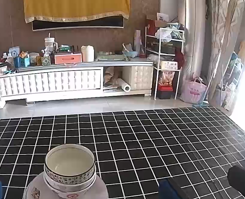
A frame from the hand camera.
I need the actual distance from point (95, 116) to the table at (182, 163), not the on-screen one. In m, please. 0.40m
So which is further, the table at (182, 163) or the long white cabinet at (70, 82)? The long white cabinet
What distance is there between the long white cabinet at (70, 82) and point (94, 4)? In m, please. 0.92m
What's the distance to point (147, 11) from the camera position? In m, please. 2.11m
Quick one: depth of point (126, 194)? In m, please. 0.41m
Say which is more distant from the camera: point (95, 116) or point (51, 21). Point (51, 21)
